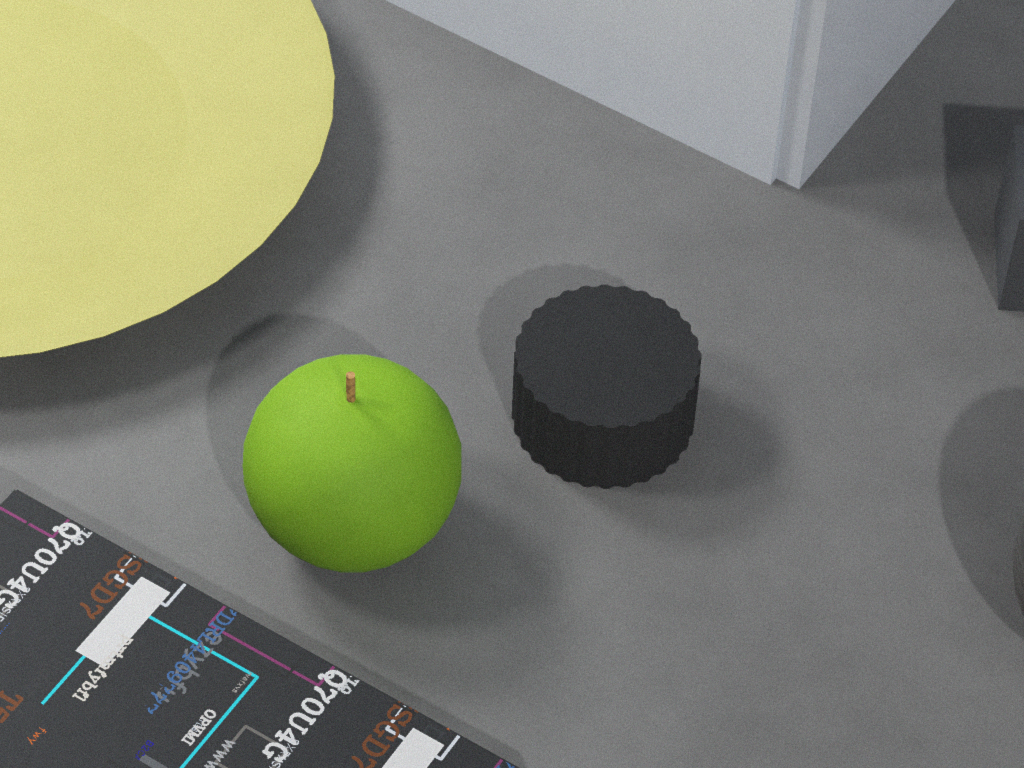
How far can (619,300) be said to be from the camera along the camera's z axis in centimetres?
85.5

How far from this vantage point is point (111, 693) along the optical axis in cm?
76.5

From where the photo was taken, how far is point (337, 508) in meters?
0.787

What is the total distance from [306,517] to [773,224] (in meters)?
0.202

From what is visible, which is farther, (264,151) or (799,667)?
(264,151)

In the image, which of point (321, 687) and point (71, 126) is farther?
point (71, 126)

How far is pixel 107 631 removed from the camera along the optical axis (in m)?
0.778

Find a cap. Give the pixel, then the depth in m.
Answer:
(605, 386), 0.835 m

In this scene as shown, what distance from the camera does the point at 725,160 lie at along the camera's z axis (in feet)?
3.050

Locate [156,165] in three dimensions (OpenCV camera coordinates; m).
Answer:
(-0.110, -0.068, 0.918)

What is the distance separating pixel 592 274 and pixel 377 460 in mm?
138

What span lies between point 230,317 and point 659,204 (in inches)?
5.48

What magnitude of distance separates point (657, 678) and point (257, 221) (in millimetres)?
189

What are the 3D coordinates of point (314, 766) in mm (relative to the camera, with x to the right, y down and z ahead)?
(-50, 97, 753)

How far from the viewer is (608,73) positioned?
0.934 m

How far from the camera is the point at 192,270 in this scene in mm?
871

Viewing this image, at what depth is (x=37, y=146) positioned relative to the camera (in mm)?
922

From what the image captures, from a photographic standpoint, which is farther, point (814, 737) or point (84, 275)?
point (84, 275)
